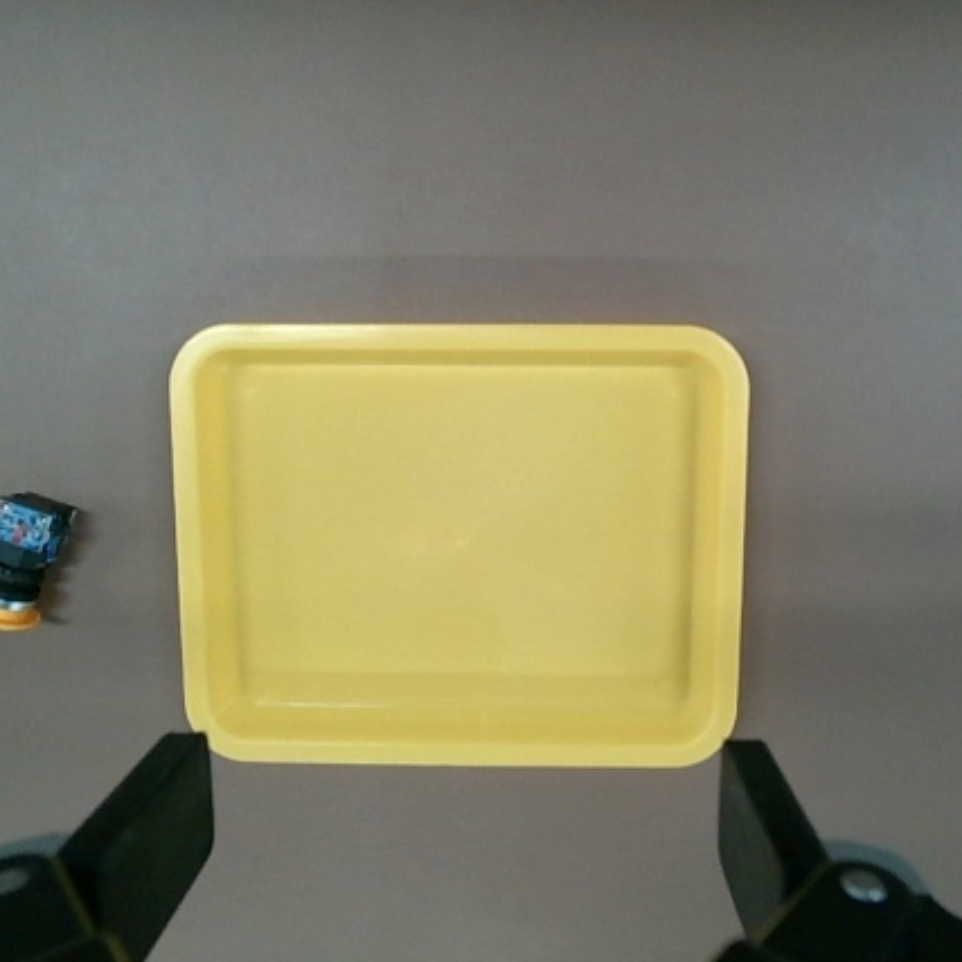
- fingertips to the yellow tray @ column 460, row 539: 376 mm
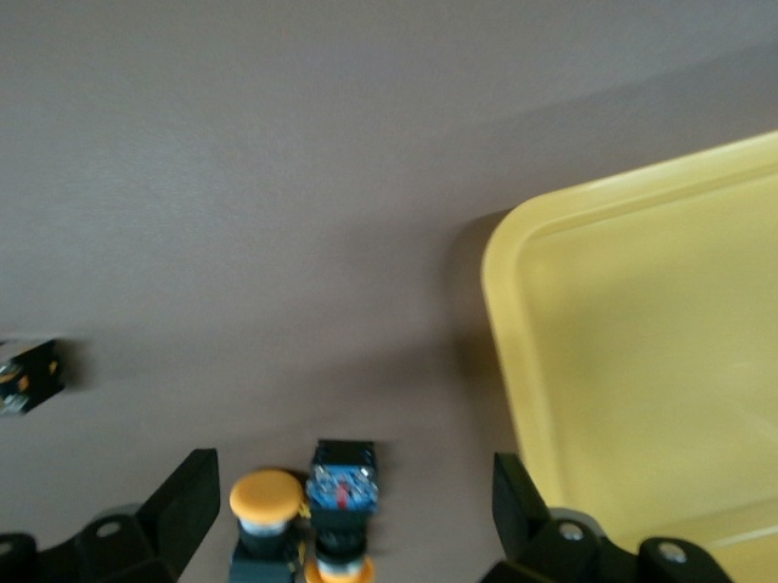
- fingertips to the yellow tray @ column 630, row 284: 180 mm
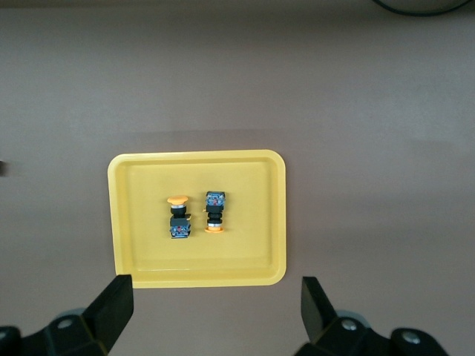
- fingertips to the yellow cap @ column 177, row 199: 393 mm
